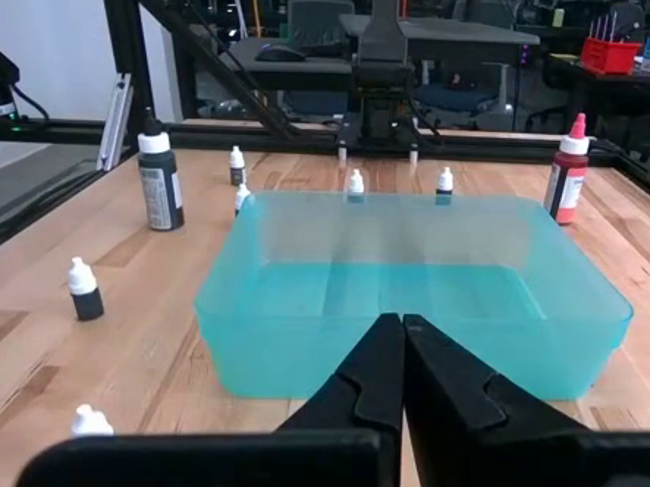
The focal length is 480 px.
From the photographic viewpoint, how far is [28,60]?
2806mm

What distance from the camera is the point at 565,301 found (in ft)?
1.090

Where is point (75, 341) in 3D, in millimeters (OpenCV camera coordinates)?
(-177, 69, 348)

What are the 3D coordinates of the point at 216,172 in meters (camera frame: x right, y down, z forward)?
(-0.148, -0.098, 0.668)

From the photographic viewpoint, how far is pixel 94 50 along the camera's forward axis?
3.156 m

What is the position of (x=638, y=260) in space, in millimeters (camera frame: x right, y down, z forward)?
(310, 16, 447)

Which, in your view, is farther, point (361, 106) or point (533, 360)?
point (361, 106)

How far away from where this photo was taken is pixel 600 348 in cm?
26.2

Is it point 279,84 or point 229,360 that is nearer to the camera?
point 229,360

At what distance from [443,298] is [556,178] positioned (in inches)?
8.38

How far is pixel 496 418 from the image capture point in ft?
0.191

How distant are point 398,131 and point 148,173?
38.4cm

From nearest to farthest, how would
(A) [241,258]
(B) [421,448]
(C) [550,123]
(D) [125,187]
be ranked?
(B) [421,448] → (A) [241,258] → (D) [125,187] → (C) [550,123]

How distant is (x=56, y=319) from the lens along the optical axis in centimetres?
37.1

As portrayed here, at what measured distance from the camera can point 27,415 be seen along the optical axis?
287mm

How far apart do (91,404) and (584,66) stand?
8.680ft

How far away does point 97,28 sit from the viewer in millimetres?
3153

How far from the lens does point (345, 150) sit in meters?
0.711

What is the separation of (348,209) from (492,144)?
1.443ft

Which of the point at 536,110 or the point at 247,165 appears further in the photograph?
the point at 536,110

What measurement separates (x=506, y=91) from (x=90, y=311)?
11.384 feet

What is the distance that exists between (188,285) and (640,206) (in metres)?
0.540

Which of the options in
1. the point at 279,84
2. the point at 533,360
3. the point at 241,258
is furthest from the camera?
the point at 279,84
